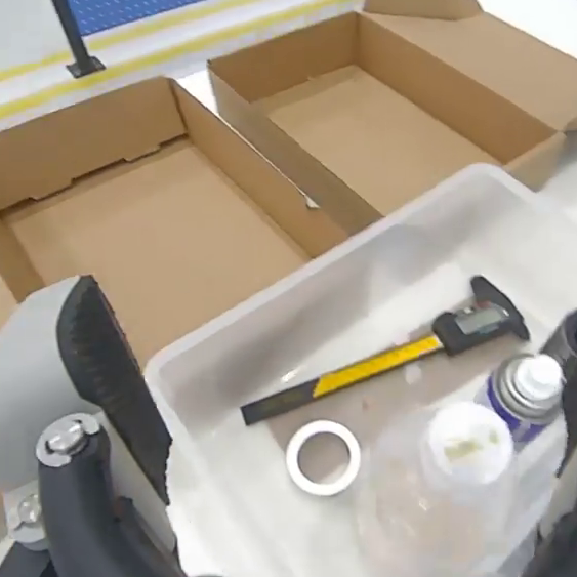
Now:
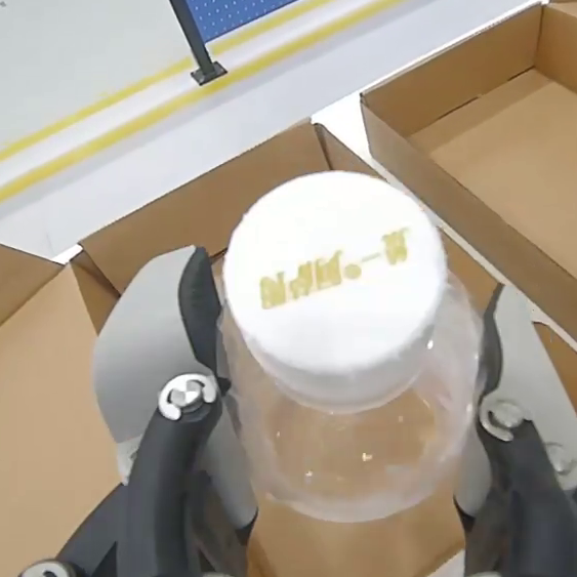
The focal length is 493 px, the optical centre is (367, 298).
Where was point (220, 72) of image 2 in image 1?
[98, 67]
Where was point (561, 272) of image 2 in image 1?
[335, 179]
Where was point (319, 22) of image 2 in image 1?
[202, 30]
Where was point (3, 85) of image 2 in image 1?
out of view
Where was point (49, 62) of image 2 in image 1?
out of view
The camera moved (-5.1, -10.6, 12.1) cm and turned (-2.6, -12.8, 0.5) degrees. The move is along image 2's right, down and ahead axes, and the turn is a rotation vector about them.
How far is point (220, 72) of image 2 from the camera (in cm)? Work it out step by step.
In image 1: (98, 67)
Lens distortion: too large to triangulate
Depth: about 214.6 cm
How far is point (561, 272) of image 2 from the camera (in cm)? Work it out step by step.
In image 1: (335, 179)
Lens distortion: small
Corrected for the turn = (335, 179) rotated by (2.6, 12.8, -0.5) degrees = (445, 153)
Disparity in y = 153 - 272 = -119 px
Pixels from centre = 153 - 298 = -145 px
Depth = (focal length * move down - pixels from centre * move ahead) / disparity = (493 * (-10.6) - (-145) * 12.1) / (-119) = (-5225.8 - (-1754.5)) / (-119) = -3471.3 / (-119) = 29.2 cm
